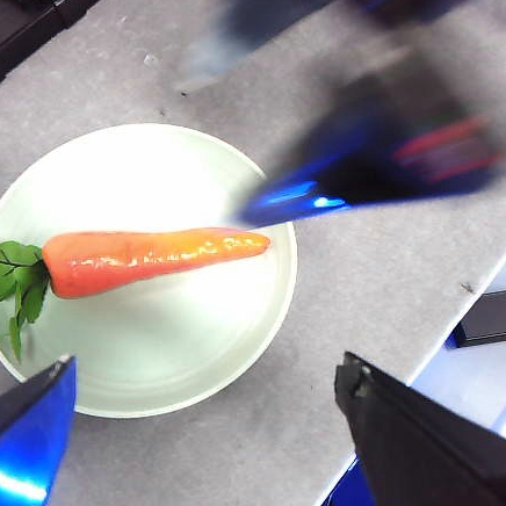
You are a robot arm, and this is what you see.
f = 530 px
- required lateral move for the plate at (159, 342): left
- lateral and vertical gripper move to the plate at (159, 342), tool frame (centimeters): left: 3.0, down: 8.8
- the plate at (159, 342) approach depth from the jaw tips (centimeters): 17.6
